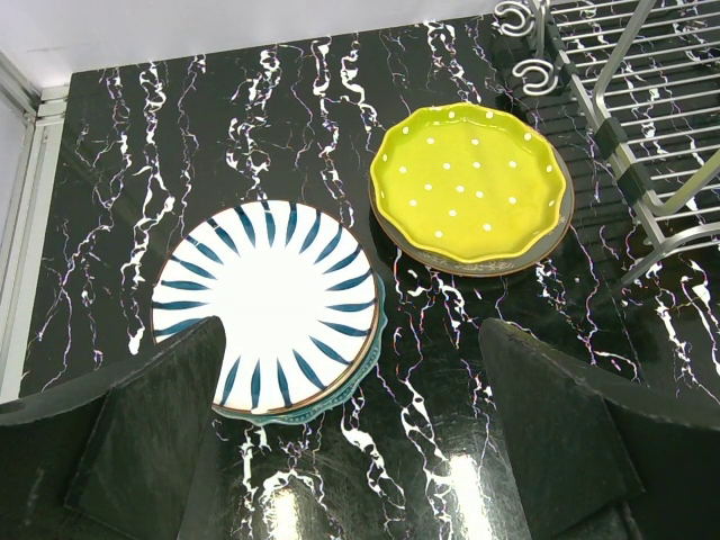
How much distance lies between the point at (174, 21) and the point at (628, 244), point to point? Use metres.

0.606 m.

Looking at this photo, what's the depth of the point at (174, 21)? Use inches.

22.0 in.

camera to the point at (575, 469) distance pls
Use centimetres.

8.7 cm.

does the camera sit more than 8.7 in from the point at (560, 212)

Yep.

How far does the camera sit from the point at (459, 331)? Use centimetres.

42.6 cm.

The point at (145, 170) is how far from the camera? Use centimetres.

52.3 cm.

